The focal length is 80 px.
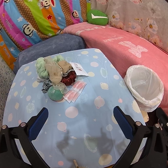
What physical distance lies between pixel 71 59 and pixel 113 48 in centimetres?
31.8

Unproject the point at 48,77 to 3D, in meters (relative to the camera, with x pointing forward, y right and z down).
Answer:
(0.345, -0.167, -0.031)

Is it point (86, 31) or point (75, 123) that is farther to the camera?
point (86, 31)

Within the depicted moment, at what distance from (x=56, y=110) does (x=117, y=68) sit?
1.709ft

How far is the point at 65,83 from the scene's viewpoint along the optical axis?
0.323m

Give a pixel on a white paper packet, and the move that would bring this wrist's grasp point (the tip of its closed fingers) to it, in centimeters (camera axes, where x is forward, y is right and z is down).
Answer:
(79, 68), offset (25.3, -1.6, -10.9)

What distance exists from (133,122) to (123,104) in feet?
0.789

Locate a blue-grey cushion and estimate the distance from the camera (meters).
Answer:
(51, 47), 0.654 meters

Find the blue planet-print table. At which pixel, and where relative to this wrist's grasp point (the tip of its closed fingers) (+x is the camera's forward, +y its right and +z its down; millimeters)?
(82,90), offset (203, 1, -7)

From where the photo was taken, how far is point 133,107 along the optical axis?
0.888 feet

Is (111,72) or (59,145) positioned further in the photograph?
(111,72)

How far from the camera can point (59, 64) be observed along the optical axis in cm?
31.5

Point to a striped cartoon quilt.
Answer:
(25, 22)

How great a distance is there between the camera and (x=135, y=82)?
0.468 metres

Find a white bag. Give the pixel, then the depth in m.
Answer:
(144,87), 0.435 m

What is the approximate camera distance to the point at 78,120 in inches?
10.06

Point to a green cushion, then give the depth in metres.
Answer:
(97, 17), 0.915 metres

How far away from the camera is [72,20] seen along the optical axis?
867 millimetres

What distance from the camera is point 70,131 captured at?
0.763ft

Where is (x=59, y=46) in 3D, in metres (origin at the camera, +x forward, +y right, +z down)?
(0.682, -0.236, -0.367)

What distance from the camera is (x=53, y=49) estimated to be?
2.143 ft

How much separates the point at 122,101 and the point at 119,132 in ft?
0.415
